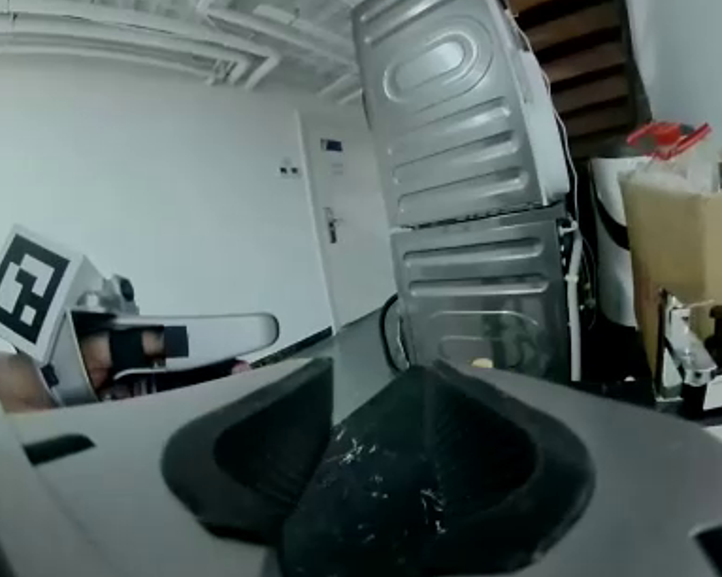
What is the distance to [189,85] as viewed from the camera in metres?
1.542

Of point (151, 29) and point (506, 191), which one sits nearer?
point (506, 191)

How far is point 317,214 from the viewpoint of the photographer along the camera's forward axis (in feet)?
7.911

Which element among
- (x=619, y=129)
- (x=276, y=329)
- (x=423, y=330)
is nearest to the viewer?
(x=276, y=329)

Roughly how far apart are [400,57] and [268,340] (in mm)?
893

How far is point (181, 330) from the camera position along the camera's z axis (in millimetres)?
147

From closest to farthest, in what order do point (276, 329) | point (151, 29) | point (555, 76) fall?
point (276, 329) < point (151, 29) < point (555, 76)

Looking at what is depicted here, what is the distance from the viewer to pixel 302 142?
226.4 centimetres

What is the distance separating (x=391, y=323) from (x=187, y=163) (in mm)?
1754

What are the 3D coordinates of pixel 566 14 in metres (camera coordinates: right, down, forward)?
(1.174, -1.476, 0.895)

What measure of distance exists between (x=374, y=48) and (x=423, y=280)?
0.774 m

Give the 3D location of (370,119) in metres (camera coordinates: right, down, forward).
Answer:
(0.026, -0.537, 0.808)

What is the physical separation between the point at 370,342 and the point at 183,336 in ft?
6.993

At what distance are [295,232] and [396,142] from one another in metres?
1.617

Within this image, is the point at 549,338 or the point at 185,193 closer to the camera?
the point at 549,338

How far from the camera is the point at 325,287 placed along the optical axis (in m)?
2.497

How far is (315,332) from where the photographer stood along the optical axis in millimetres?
2434

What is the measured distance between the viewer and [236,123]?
1.837 m

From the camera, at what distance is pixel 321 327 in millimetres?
2473

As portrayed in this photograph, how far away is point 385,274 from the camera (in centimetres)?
302.5

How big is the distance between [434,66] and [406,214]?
44.3 cm

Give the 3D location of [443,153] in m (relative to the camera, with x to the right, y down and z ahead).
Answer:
(0.228, -0.362, 0.697)

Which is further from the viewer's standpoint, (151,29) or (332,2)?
(332,2)
